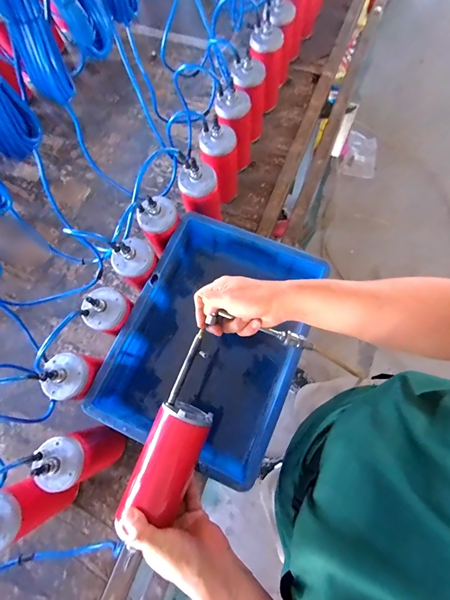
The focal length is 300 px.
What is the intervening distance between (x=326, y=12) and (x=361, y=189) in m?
0.87

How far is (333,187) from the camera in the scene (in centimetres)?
159.2

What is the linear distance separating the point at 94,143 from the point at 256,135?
43.5cm

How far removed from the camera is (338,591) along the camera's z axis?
258mm

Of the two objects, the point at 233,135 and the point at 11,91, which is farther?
the point at 233,135

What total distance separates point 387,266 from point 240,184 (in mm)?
1102

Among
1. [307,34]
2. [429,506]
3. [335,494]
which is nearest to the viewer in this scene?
[429,506]

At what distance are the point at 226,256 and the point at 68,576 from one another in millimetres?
673

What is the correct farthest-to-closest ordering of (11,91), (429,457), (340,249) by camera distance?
(340,249) → (11,91) → (429,457)

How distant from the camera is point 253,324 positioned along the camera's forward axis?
428 millimetres

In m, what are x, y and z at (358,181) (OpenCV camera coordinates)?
(0.723, -0.640, 1.601)

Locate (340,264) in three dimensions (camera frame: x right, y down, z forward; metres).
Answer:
(0.600, -0.182, 1.535)

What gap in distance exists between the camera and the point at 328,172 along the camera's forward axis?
160.7 centimetres

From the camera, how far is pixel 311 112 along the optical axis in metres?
0.82

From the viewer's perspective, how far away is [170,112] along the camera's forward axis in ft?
2.76

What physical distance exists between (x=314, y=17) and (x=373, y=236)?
3.173 ft

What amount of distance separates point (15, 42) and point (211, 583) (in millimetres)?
677

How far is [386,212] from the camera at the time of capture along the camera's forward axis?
4.976 ft

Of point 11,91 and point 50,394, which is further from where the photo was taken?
point 50,394

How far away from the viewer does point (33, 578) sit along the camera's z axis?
20.80 inches

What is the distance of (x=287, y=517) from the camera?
1.315 ft

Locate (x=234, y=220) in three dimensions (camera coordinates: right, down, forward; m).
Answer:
(0.024, -0.192, 0.715)

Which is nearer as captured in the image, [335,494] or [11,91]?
[335,494]
